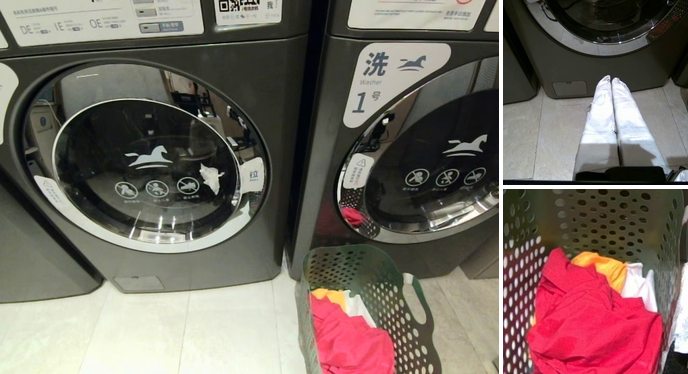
Let me check the distance from point (639, 274) to the basket at (564, 251). (in cm) Answer: I'd say 16.3 cm.
Does the basket at (564, 251) lie beyond 100 cm of the camera? Answer yes or no. Answer: no
Find the distance between point (624, 305) and the camera. (in cm) Answer: It's roughly 72.3 cm from the lens.
Distance from point (593, 308) to point (530, 267) in cm? Answer: Approximately 14.0 cm.
